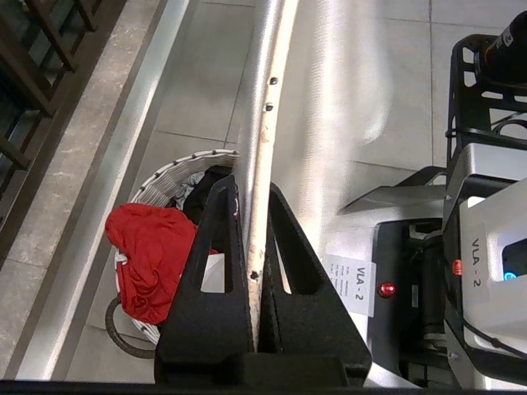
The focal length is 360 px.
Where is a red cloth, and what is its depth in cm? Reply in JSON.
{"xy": [150, 231], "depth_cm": 60.5}
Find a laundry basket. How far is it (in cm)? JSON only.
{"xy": [155, 192], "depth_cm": 73.2}
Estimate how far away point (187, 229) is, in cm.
62.8
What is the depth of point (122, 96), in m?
0.90
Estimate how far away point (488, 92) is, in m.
0.58
